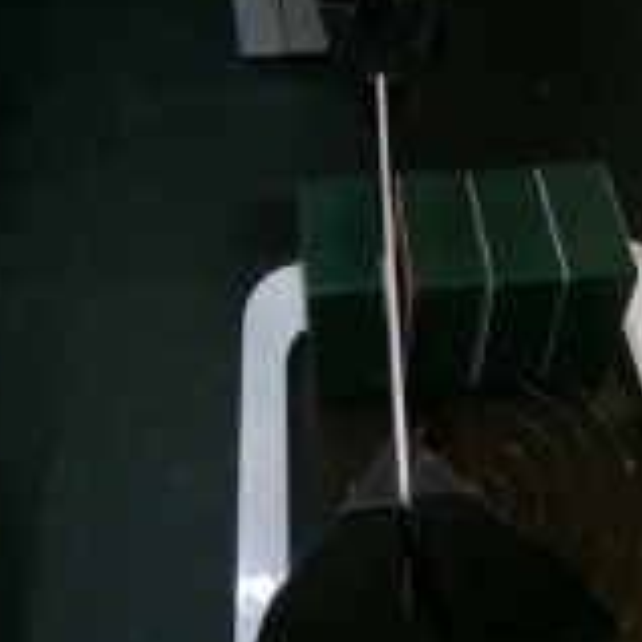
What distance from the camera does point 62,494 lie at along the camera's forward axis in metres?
0.219

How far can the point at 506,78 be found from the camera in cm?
32.2

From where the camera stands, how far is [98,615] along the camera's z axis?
0.199 m

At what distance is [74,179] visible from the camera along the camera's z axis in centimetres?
29.1

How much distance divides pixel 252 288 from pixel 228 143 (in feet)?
0.216

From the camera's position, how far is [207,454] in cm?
22.4

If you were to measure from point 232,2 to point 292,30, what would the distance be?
0.044 meters

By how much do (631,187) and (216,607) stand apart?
0.228 m

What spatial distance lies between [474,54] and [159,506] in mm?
233

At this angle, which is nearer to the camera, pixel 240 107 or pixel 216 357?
pixel 216 357

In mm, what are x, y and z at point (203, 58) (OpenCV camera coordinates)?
(-56, -96, 327)

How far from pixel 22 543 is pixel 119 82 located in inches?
6.92

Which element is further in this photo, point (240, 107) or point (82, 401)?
point (240, 107)

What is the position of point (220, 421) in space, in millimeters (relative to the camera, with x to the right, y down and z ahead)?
(-36, 27, 230)

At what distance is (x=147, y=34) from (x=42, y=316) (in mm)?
135

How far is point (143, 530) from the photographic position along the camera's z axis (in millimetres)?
212

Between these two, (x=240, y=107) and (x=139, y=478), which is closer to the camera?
(x=139, y=478)

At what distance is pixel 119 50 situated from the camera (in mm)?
331

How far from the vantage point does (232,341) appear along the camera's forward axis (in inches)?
9.69

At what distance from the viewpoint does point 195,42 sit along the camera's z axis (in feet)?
1.092

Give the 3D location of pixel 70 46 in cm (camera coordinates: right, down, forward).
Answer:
(-12.1, -10.0, 33.4)
